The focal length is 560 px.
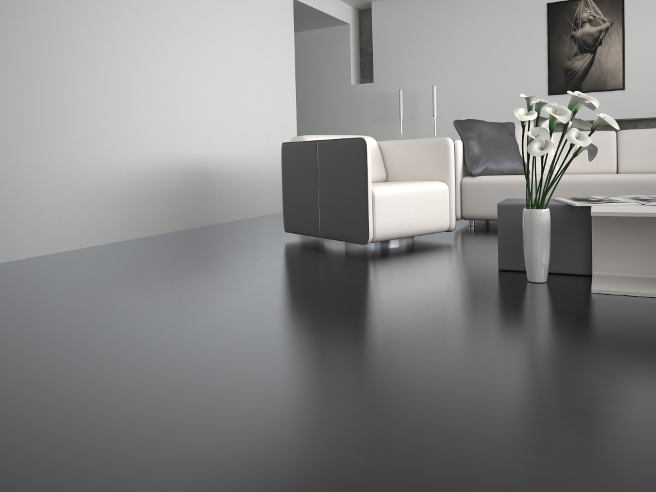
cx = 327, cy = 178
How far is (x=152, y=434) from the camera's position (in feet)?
3.73

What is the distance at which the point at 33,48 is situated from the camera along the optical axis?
3.39 m

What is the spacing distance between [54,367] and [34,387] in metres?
0.13

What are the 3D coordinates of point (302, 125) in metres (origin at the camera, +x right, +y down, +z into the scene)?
(-0.35, -0.71, 7.68)

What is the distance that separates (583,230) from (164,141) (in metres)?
3.07

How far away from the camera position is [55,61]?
11.6ft

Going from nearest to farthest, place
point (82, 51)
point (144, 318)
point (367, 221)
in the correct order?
point (144, 318) → point (367, 221) → point (82, 51)

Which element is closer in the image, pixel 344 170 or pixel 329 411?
pixel 329 411

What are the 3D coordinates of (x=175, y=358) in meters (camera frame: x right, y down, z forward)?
(-0.43, 0.50, 1.57)

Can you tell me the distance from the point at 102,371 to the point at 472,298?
4.31 ft

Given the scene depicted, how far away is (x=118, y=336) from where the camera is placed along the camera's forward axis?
70.6 inches

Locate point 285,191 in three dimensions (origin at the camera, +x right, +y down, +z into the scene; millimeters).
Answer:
(-287, 87, 3802)

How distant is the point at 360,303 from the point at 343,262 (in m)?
0.82

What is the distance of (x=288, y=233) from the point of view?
13.6 feet

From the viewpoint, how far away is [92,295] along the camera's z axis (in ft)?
7.72

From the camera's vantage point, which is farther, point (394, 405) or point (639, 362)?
point (639, 362)

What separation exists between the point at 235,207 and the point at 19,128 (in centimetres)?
213

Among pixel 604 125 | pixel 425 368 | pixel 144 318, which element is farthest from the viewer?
pixel 604 125

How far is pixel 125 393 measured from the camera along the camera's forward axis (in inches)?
53.1

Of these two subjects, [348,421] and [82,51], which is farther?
[82,51]

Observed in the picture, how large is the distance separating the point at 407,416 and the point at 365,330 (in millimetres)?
595

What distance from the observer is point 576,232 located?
2483 mm

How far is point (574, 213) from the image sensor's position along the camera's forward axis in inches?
97.7
